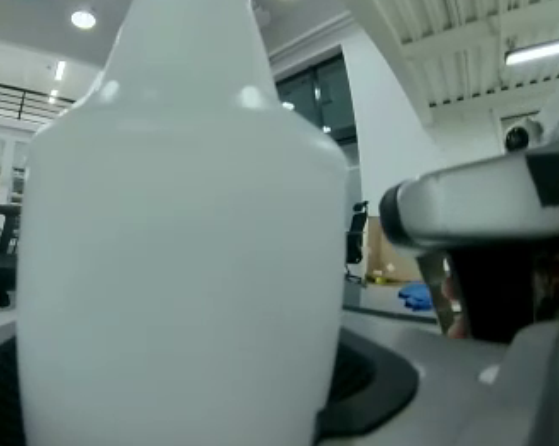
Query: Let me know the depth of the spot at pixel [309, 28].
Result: 4.39 m
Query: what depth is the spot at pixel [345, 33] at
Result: 4.40 m
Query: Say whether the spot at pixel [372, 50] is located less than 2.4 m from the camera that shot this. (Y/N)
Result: N
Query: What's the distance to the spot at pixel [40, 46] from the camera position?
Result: 3.21 m
